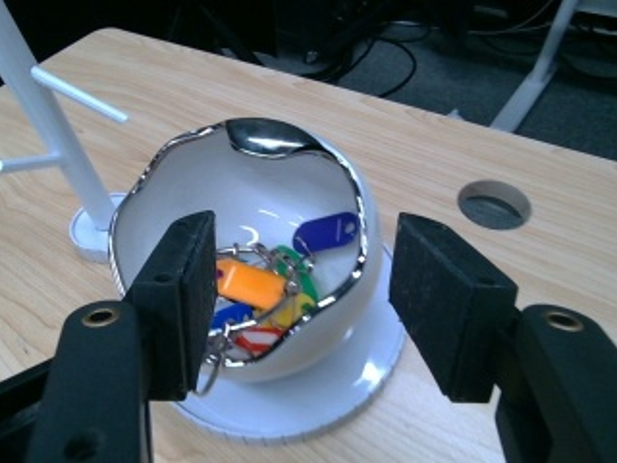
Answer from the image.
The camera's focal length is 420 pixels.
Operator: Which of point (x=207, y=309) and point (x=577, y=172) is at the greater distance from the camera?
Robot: point (x=577, y=172)
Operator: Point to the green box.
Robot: Not in frame
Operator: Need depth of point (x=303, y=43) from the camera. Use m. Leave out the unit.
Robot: 1.578
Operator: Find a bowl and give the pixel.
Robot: (x=153, y=218)
